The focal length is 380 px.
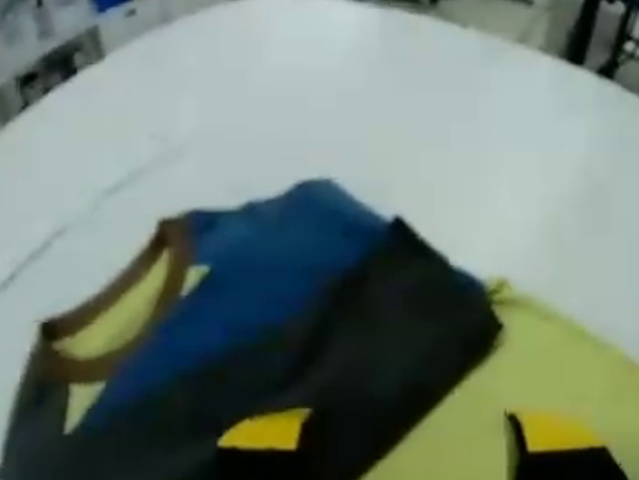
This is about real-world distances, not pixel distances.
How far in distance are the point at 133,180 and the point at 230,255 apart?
0.169 meters

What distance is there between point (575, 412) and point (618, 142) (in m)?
0.290

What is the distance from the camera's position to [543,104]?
1.102 ft

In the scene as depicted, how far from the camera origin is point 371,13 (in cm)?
60.2

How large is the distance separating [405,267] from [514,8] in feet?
14.584

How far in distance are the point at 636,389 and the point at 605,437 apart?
36 millimetres

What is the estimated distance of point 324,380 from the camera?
0.175 m

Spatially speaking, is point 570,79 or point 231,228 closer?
point 231,228

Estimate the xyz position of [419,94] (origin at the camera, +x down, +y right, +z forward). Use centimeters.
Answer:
(-15.3, 9.8, 36.5)

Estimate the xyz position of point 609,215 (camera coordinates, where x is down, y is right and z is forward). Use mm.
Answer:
(-21, 213, 223)

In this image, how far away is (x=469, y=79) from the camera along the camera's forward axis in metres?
0.382

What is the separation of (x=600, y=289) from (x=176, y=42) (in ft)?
2.561

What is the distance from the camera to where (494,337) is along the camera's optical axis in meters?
0.178

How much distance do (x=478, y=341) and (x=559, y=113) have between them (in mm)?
290

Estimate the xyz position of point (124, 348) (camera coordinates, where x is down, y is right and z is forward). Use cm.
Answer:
(6.3, -12.4, 20.7)

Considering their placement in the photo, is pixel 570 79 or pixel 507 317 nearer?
pixel 507 317

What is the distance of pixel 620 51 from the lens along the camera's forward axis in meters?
1.028

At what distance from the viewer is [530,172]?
0.265 metres

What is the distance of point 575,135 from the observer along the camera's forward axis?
295 mm

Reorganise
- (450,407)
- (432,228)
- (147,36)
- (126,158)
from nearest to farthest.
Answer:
(450,407) < (432,228) < (126,158) < (147,36)

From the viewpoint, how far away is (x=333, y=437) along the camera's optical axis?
0.157m

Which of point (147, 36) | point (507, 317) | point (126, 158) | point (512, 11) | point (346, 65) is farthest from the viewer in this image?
point (512, 11)

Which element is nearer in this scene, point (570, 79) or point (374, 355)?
point (374, 355)
